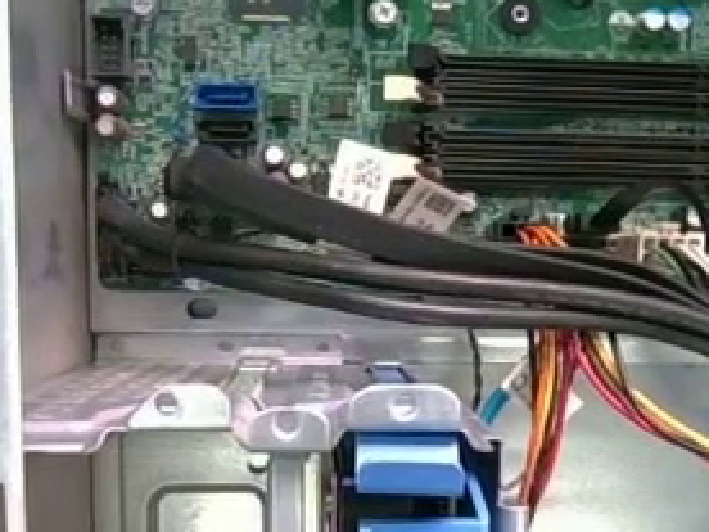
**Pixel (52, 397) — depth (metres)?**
0.203

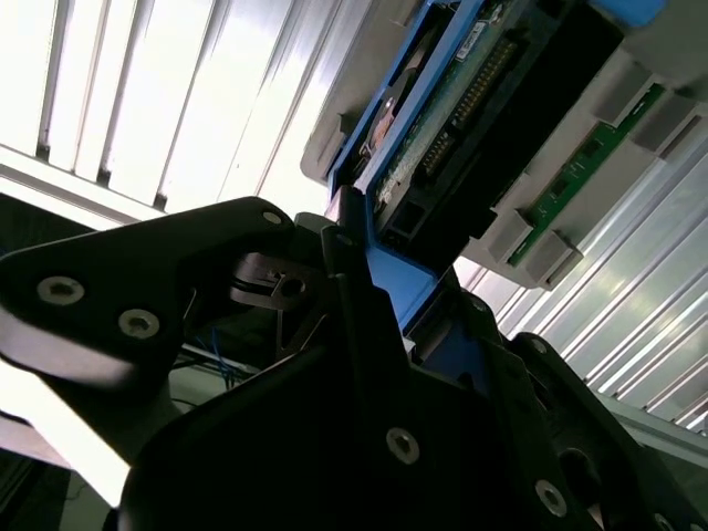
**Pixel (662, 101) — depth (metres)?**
0.268

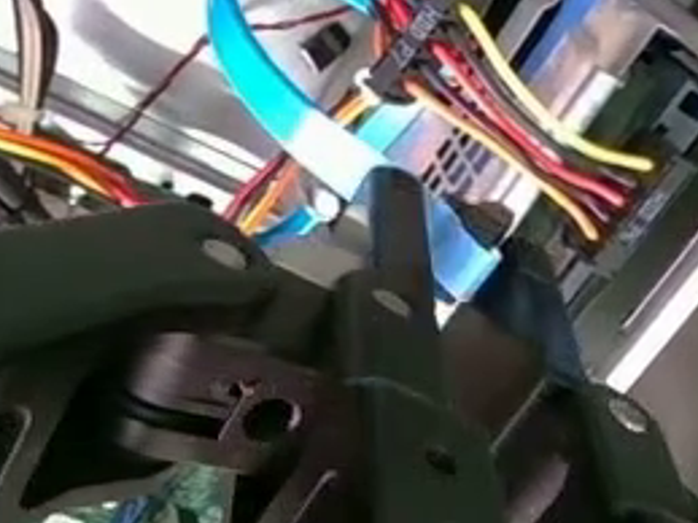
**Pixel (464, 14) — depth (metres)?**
0.179

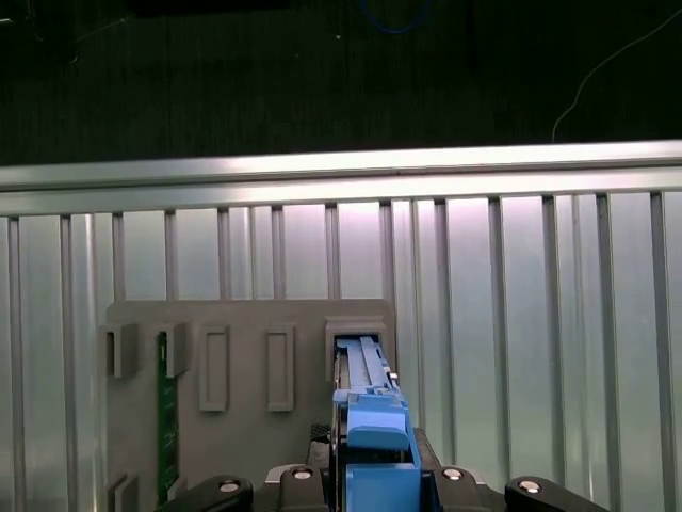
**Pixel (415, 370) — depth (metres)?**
0.307

